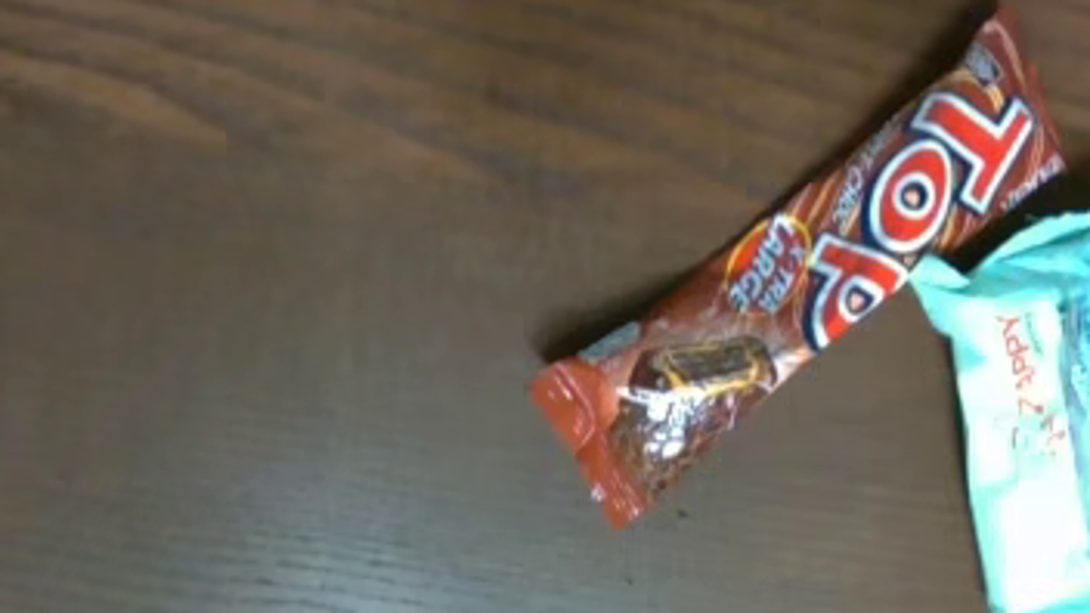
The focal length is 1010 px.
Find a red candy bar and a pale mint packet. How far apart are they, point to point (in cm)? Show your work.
Red candy bar: pixel (661, 385), depth ≈ 28.2 cm
Pale mint packet: pixel (1066, 320), depth ≈ 27.9 cm
Offset across the image ≈ 11.4 cm
Depth offset = 28.2 − 27.9 = 0.3 cm
Distance = √(offset across the image² + depth offset²) = √(11.4² + 0.3²) = 11.4 cm
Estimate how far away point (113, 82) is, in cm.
27.9
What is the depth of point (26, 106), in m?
0.278
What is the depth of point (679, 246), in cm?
30.1
